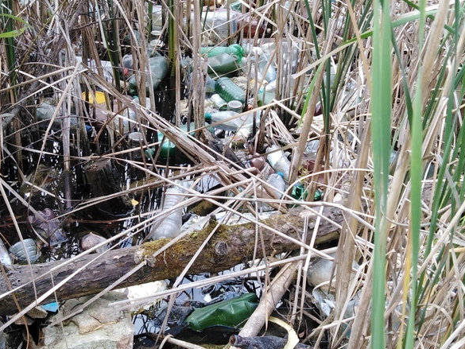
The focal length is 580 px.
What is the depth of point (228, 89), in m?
2.926
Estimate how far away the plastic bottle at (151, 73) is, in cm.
284.6
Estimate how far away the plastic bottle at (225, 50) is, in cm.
313.9
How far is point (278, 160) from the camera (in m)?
2.420
